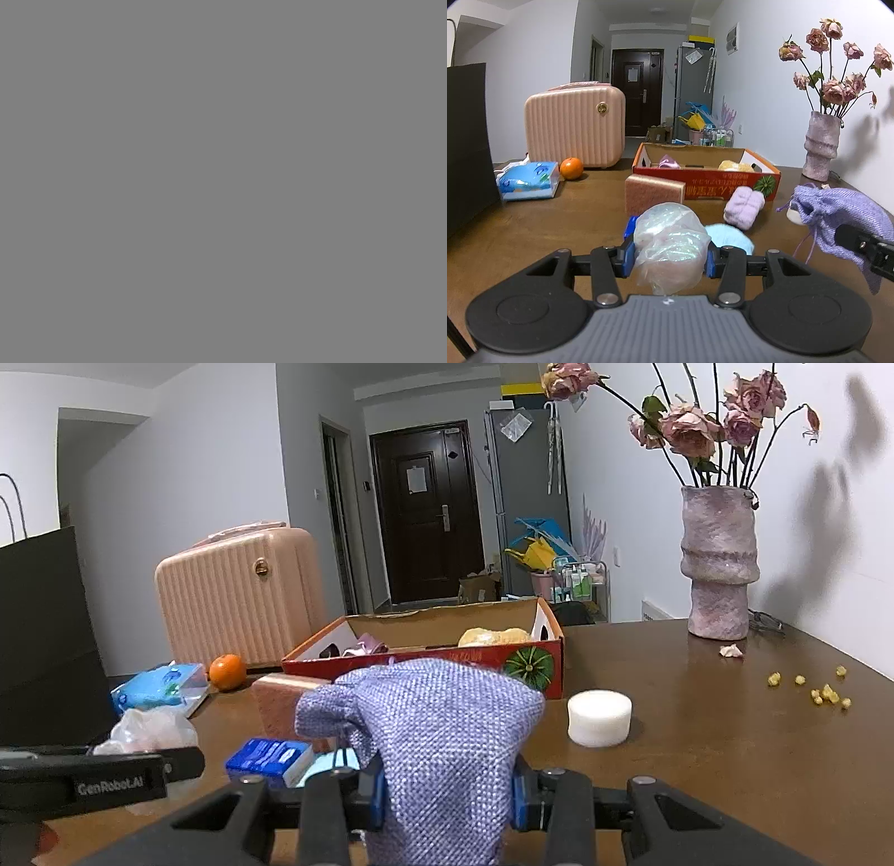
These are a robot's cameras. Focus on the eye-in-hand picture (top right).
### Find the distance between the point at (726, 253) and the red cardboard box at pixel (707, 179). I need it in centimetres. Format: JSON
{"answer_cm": 32.2}

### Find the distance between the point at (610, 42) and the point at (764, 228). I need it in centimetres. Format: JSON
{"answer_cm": 496.9}

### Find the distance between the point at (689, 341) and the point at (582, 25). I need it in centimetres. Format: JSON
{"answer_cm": 343.0}

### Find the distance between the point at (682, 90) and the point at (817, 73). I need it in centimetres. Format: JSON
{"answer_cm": 263.9}

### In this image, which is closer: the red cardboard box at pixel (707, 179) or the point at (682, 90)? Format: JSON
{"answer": "red cardboard box at pixel (707, 179)"}

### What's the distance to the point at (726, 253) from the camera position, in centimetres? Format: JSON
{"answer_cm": 10.3}

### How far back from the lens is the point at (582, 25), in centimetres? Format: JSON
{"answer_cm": 215.9}

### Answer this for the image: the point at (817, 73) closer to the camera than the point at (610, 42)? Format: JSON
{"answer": true}

